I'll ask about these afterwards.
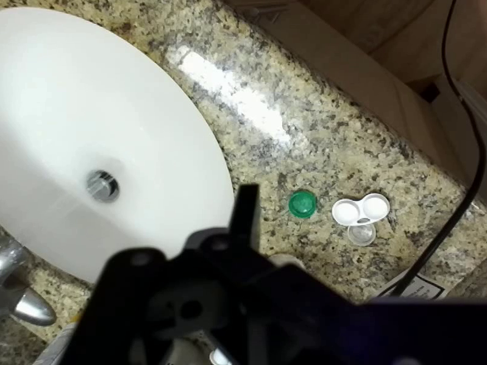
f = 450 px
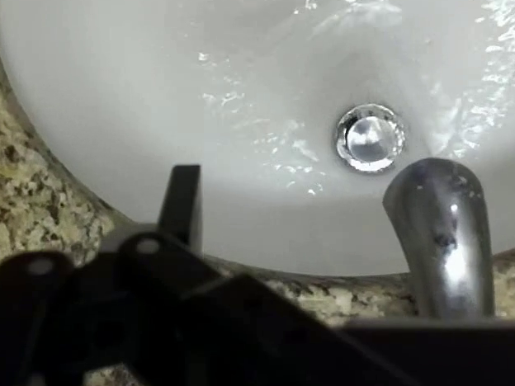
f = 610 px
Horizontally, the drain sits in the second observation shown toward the right.
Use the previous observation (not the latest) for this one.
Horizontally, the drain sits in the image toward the left.
